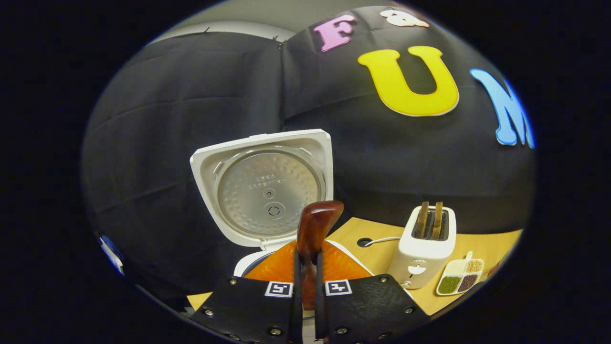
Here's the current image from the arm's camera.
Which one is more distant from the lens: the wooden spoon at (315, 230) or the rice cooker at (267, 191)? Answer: The rice cooker is the farther one.
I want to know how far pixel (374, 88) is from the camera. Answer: Roughly 41.4 centimeters from the viewpoint.
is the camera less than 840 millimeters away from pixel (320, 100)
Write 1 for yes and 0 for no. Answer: 1
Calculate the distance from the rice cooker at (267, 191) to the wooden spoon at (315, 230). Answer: Close to 15.3 centimeters.
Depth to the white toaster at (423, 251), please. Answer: That's 17.9 centimeters.
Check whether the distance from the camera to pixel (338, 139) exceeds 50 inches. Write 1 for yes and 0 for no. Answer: 0
